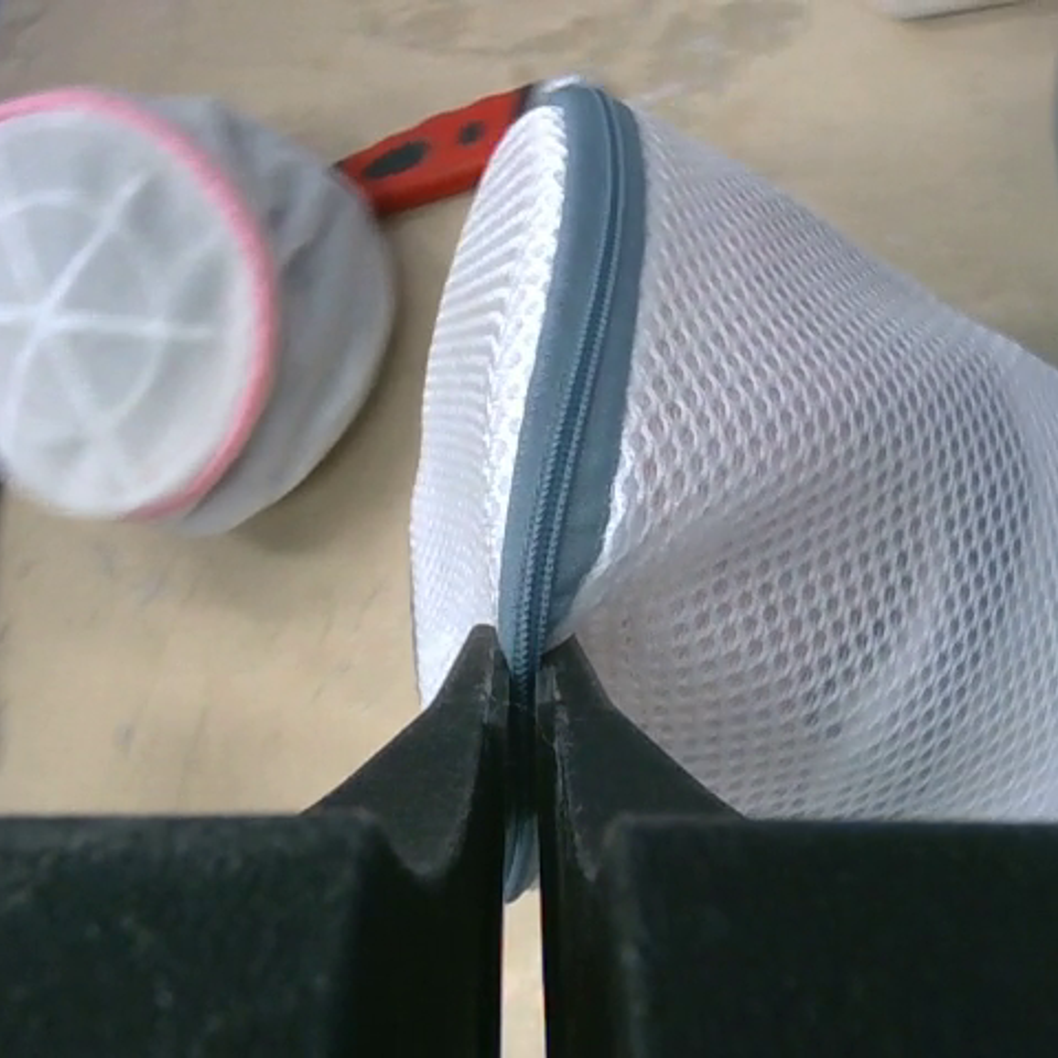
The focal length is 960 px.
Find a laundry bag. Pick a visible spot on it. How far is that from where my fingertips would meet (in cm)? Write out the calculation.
Where the fingertips would meet: at (523, 643), depth ≈ 15.0 cm
Laundry bag: at (162, 265), depth ≈ 34.2 cm
Forward = object depth − fingertip depth = 34.2 − 15.0 = 19.2 cm
Right of the fingertips ≈ -13.2 cm
Down from the fingertips ≈ -11.6 cm
Straight-line distance = √(forward² + right² + down²) = √(19.2² + (-13.2)² + (-11.6)²) = 26.0 cm
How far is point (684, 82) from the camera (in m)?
0.364
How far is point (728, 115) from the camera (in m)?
0.352
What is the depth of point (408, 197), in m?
0.414
